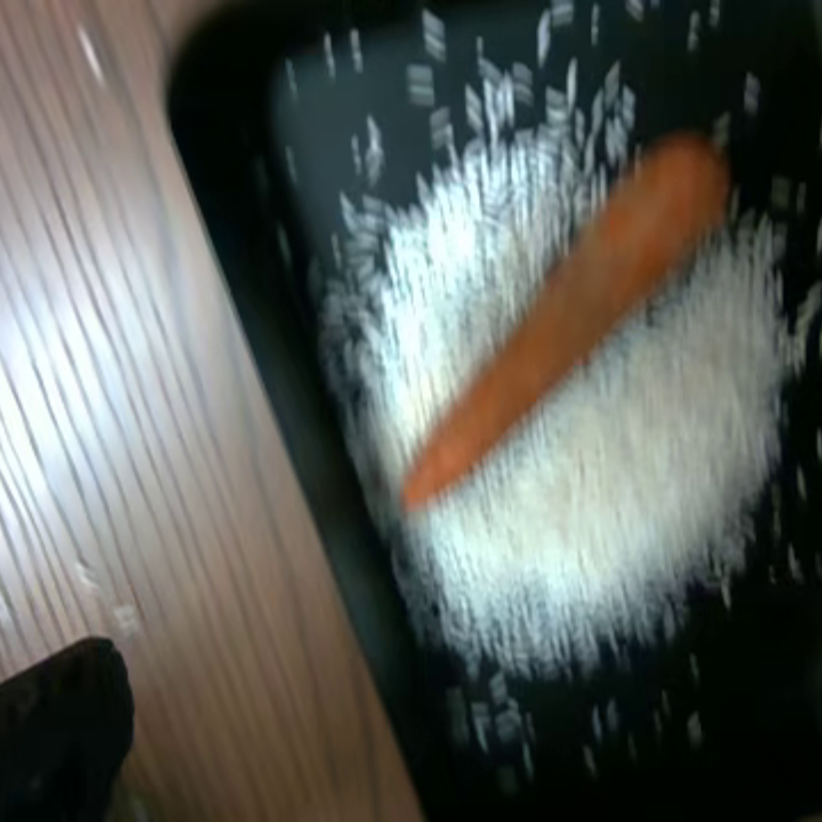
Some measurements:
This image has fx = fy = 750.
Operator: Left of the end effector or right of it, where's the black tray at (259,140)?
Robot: Left
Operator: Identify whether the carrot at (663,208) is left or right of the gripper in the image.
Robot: Right
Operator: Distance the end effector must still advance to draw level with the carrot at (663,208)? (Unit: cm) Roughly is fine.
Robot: Approx. 12 centimetres
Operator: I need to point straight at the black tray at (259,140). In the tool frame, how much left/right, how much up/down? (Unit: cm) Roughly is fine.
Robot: Left: 6 centimetres, up: 5 centimetres
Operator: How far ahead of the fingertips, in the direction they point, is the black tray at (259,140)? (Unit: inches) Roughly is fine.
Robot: Approx. 6 inches
